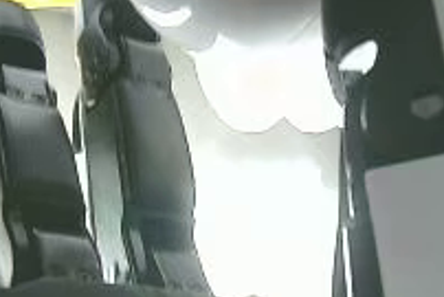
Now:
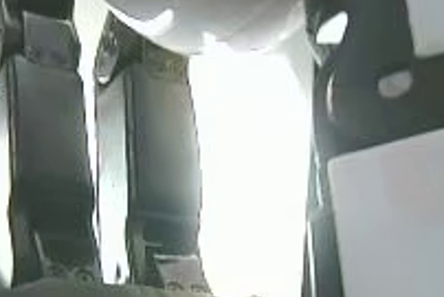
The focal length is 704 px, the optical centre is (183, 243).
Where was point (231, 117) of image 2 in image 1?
[264, 205]
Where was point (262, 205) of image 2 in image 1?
[291, 288]
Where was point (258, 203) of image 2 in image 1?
[287, 286]
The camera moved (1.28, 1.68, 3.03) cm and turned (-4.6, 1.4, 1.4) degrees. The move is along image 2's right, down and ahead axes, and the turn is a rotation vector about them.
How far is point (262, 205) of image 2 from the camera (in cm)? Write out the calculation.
Match in image 1: (291, 288)
Lens distortion: small
Without the rotation = (291, 288) rotated by (4.6, -1.4, -1.4) degrees = (274, 229)
Disparity in y = 229 - 205 = 24 px
Pixels from centre = 229 - 243 = -14 px
Depth = (focal length * move down - pixels from centre * move ahead) / disparity = (704 * 1.68 - (-14) * 3.03) / 24 = (1182.72 - (-42.42)) / 24 = 1225.14 / 24 = 51.0 cm
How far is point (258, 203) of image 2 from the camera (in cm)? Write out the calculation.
Match in image 1: (287, 286)
Lens distortion: small
Without the rotation = (287, 286) rotated by (4.6, -1.4, -1.4) degrees = (270, 227)
Disparity in y = 227 - 203 = 24 px
Pixels from centre = 227 - 243 = -16 px
Depth = (focal length * move down - pixels from centre * move ahead) / disparity = (704 * 1.68 - (-16) * 3.03) / 24 = (1182.72 - (-48.48)) / 24 = 1231.2 / 24 = 51.3 cm
